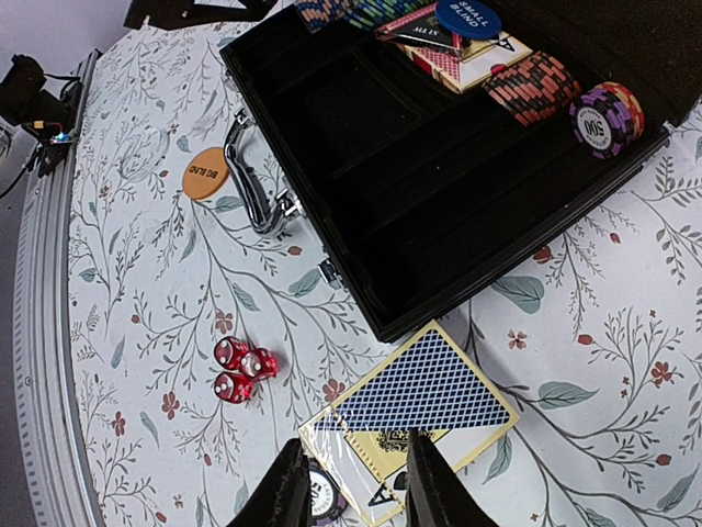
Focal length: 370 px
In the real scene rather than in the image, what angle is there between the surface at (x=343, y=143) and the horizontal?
2 deg.
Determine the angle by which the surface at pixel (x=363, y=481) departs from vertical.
89 deg.
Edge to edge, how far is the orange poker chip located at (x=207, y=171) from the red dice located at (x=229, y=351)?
11.8 centimetres.
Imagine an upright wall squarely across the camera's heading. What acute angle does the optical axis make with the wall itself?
26 deg.
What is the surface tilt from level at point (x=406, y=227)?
58 deg.
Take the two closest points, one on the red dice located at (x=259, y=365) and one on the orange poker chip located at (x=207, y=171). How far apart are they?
13.3 centimetres.
